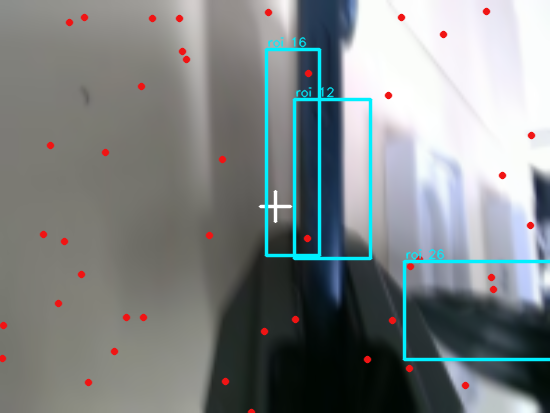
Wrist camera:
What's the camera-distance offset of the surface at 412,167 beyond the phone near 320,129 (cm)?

12.3 cm

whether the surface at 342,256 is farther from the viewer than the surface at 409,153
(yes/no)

No

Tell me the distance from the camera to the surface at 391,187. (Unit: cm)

19.4 cm

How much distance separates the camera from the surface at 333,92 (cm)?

7.0 cm

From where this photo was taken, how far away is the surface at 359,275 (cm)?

6.9 cm

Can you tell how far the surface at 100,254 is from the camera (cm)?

8.3 cm

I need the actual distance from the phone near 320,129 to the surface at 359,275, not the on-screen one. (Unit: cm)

3.1 cm

